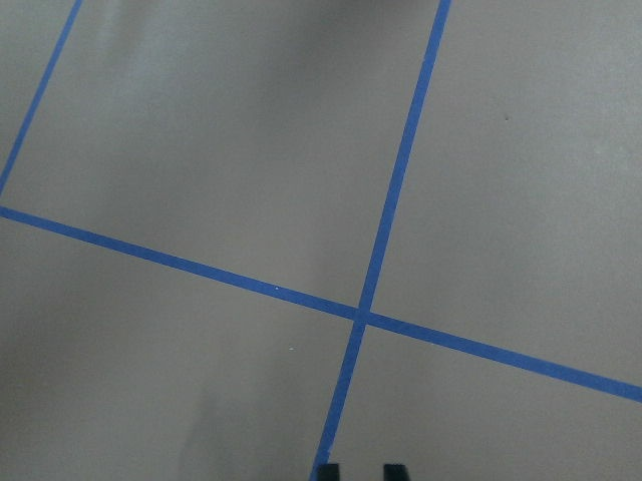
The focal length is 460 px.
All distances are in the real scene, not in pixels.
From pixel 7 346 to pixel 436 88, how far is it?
1.507ft

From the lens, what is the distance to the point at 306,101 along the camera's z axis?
1.386 feet

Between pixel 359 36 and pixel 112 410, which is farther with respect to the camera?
pixel 359 36

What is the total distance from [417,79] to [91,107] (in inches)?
12.94

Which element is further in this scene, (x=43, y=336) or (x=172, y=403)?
(x=43, y=336)

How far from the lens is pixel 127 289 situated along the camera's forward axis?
1.378 feet

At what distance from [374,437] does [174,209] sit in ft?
0.858

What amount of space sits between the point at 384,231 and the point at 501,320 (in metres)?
0.111

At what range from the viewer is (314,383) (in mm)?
364

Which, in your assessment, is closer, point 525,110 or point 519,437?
point 519,437

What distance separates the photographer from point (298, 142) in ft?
1.361

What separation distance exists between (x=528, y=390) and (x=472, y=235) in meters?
0.119

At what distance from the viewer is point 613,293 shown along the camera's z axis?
333 millimetres

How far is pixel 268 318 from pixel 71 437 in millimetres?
203

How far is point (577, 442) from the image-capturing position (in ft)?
1.039

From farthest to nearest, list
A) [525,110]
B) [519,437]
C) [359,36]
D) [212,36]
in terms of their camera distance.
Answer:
[212,36], [359,36], [525,110], [519,437]

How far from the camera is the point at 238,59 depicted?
45.0 cm

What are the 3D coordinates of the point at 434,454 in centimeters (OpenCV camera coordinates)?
(8.2, 15.6, 33.4)

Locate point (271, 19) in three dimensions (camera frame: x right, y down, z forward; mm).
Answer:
(-49, -215, 452)

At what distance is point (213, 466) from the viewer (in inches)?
14.46

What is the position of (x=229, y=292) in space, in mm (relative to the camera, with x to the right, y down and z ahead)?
(-79, 46, 398)

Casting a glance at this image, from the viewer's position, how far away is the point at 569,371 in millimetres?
328

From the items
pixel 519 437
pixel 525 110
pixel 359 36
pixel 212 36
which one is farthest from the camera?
pixel 212 36
